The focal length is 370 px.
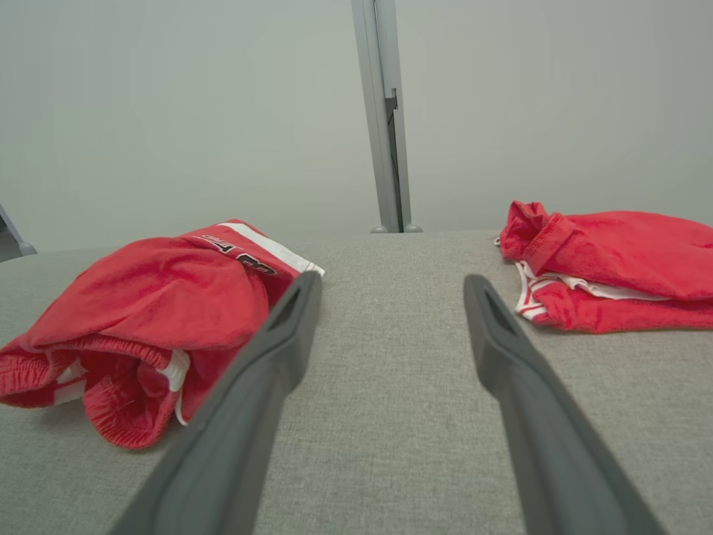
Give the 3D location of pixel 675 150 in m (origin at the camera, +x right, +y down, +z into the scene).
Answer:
(0.524, -0.194, 0.533)

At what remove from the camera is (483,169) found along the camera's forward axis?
0.632 m

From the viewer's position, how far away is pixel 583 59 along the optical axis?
50.8 centimetres

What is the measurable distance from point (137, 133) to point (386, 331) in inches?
29.06

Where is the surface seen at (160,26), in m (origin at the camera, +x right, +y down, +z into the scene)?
(-0.336, -0.413, 0.638)

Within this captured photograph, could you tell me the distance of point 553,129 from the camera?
22.35 inches

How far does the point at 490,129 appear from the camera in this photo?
1.952 feet

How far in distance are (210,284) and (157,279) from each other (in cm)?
2.8

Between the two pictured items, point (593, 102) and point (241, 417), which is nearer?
point (241, 417)

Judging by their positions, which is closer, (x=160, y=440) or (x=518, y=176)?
(x=160, y=440)

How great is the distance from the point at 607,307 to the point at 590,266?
0.032 m

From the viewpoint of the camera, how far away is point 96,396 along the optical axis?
0.216 metres

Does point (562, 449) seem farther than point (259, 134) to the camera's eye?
No

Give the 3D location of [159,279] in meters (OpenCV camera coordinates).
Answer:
(-0.111, 0.006, 0.216)

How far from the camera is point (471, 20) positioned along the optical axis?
522 millimetres

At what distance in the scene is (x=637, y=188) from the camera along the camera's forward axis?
57.8cm

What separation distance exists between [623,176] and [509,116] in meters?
0.226

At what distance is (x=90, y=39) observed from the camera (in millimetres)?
678

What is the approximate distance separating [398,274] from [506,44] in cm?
43.8

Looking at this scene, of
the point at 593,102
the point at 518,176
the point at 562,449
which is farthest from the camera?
the point at 518,176

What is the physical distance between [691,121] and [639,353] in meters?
0.536

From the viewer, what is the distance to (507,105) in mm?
569

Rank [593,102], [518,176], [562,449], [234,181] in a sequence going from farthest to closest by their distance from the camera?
[234,181] > [518,176] > [593,102] > [562,449]
